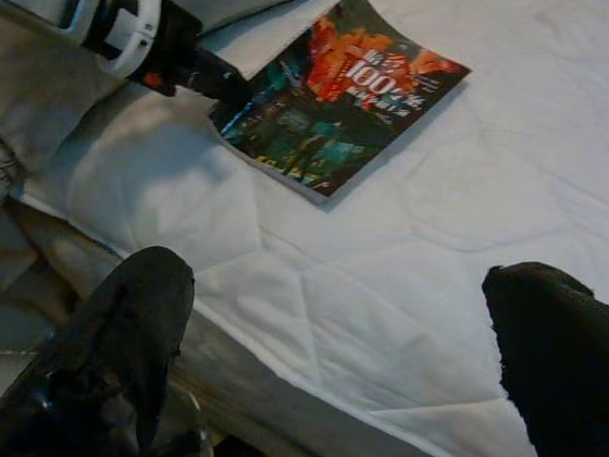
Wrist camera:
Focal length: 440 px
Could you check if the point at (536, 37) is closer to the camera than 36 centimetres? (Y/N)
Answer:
N
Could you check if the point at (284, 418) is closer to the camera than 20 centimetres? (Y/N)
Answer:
N
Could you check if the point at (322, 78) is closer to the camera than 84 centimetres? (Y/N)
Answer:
Y
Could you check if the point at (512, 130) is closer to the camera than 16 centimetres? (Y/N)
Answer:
N
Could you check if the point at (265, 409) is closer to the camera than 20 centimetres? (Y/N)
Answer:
N
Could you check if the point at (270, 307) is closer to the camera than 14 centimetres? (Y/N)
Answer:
N
